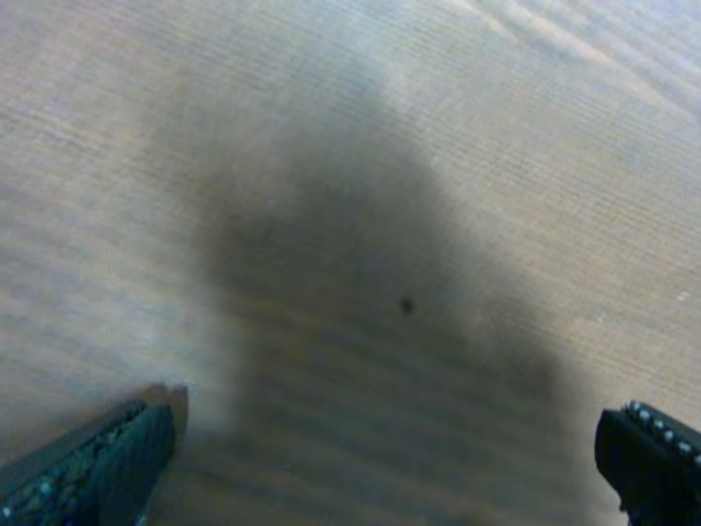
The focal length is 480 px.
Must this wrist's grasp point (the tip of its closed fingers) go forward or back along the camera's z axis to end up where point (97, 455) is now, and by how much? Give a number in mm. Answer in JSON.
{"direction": "back", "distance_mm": 21}

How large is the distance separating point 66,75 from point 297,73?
6.0 centimetres

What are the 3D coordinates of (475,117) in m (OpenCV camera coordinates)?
(0.042, -0.049, 0.156)

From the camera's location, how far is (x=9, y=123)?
0.391 ft

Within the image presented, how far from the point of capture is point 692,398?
138mm

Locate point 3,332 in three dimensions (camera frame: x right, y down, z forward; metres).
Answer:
(-0.072, 0.014, 0.104)

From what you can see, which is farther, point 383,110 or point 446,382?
point 383,110

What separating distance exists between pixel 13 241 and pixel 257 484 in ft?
0.249

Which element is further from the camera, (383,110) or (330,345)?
(383,110)

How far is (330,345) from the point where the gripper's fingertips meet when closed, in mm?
29

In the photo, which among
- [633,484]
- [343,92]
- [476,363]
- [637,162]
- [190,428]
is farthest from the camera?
[637,162]

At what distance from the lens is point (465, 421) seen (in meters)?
0.120

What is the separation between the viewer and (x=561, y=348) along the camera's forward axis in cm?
13.3

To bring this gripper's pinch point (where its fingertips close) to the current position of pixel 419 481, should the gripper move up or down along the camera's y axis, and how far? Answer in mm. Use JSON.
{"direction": "down", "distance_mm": 18}

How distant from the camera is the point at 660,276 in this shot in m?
0.151

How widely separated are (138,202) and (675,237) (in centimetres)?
17.2

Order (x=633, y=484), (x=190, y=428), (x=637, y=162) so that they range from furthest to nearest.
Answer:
(x=637, y=162) → (x=190, y=428) → (x=633, y=484)

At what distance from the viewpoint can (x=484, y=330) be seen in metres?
0.130

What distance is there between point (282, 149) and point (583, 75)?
12.5 centimetres

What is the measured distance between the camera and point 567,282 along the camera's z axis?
0.465 feet

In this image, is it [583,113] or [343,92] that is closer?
[343,92]

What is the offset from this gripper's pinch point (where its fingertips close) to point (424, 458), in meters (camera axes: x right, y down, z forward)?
(0.011, 0.014, 0.019)

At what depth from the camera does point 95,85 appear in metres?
0.128

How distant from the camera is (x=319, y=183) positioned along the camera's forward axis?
0.134 meters

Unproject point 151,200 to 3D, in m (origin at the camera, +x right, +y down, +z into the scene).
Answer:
(-0.049, -0.015, 0.121)

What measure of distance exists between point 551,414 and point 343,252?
7.2cm

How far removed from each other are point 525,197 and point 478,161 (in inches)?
0.75
